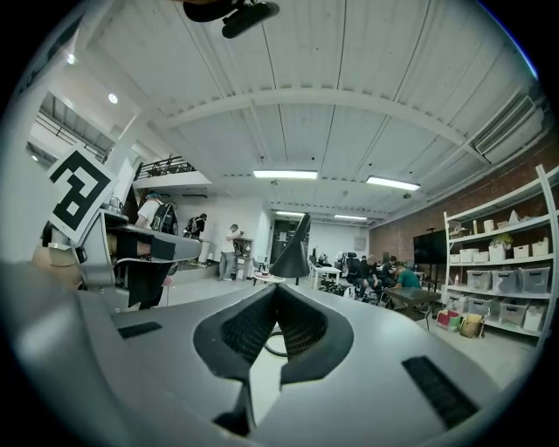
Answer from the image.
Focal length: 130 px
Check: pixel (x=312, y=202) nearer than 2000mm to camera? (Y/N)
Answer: N
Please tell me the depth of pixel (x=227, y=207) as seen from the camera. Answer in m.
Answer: The distance between the lens and pixel (x=227, y=207) is 4.655m.
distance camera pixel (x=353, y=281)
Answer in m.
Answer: From where the picture was taken, pixel (x=353, y=281) is about 3.173m away.
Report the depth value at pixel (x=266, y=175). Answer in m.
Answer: The camera is separated from pixel (x=266, y=175) by 2.637m.
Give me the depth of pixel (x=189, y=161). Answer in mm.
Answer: In this image, the depth of pixel (x=189, y=161) is roughly 2563mm.
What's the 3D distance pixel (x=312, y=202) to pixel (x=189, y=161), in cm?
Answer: The straight-line distance between pixel (x=312, y=202) and pixel (x=189, y=161) is 394.6cm.
